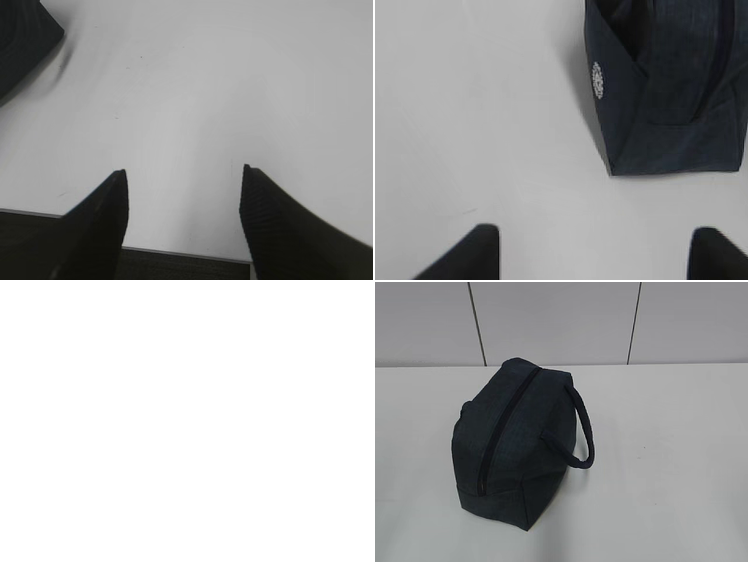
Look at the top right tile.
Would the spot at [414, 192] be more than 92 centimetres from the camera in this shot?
Nope
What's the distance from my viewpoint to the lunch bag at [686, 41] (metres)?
It's 0.321 metres away.
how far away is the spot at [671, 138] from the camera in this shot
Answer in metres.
0.383 metres.
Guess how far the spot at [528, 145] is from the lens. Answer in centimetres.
I'd estimate 48.3 centimetres.
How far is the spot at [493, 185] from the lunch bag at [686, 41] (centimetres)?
23.0 centimetres
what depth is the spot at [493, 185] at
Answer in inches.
17.9 inches from the camera.
